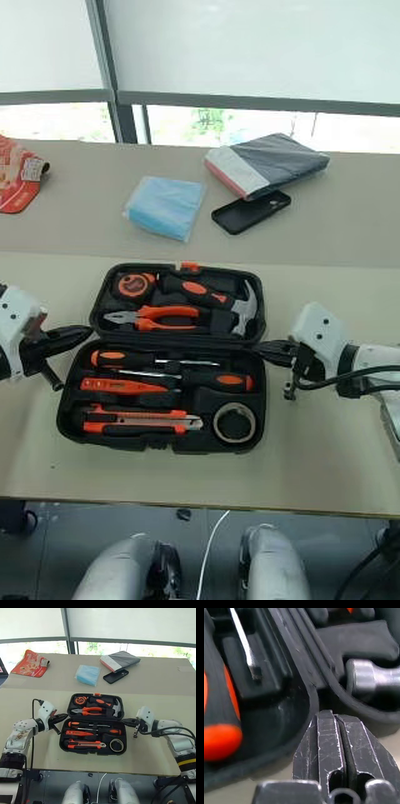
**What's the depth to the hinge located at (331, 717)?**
8.9 cm

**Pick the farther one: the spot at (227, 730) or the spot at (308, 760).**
The spot at (227, 730)

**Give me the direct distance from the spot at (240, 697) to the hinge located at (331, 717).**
5.6 cm

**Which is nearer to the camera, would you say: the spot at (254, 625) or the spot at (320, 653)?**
The spot at (320, 653)

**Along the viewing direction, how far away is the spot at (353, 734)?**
7.6 cm

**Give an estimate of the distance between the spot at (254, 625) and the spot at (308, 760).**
11.1 cm

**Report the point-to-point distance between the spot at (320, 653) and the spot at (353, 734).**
6.8 cm

